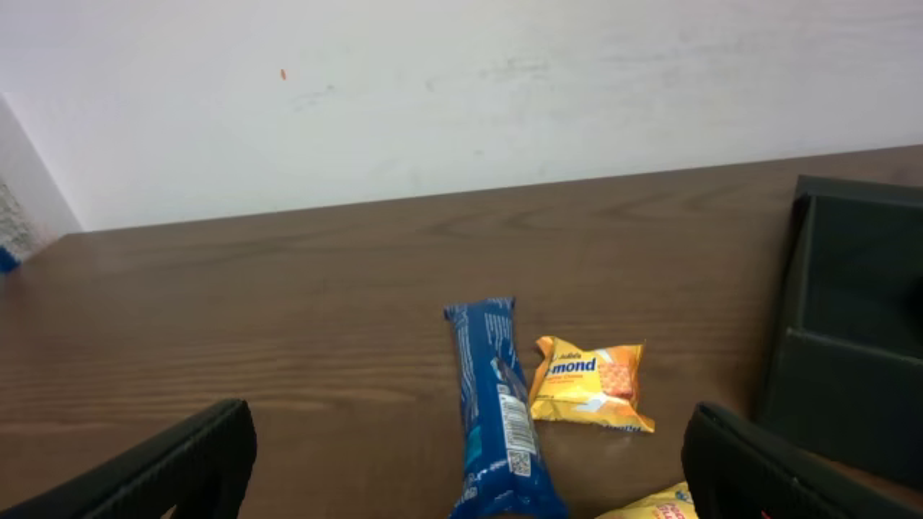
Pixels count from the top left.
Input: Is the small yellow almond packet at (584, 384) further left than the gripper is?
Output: nope
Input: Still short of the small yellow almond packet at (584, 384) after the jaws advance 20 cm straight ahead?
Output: nope
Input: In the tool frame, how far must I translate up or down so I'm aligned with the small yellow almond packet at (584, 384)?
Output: 11.6 cm down
